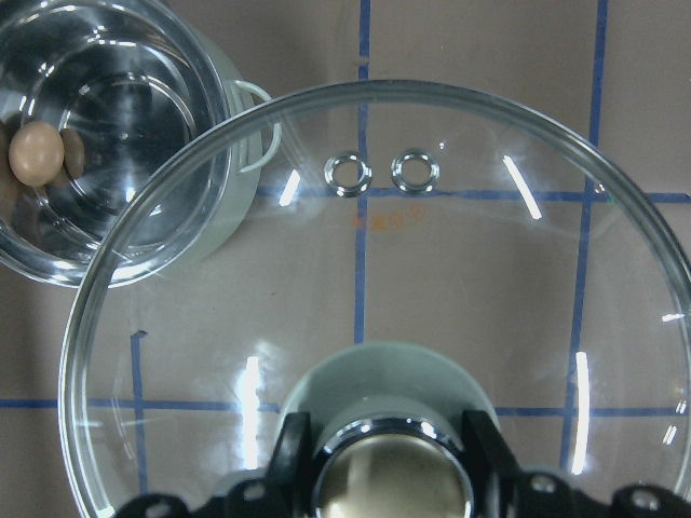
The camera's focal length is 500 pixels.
Prompt: Would you say the point at (63,51) sits under 190 mm away from the camera? Reply YES or NO.
Response: NO

Prompt: Would you say the point at (180,146) sits under 730 mm away from the camera? Reply YES or NO.
Response: YES

Prompt: Would you say the point at (30,463) sits under 1000 mm away from the camera? Reply YES or NO.
Response: YES

Prompt: Would you say the point at (248,310) sits under 300 mm away from the camera? Reply YES or NO.
Response: NO

Prompt: Would you say the point at (540,480) sits under 200 mm away from the camera? Reply YES or NO.
Response: YES

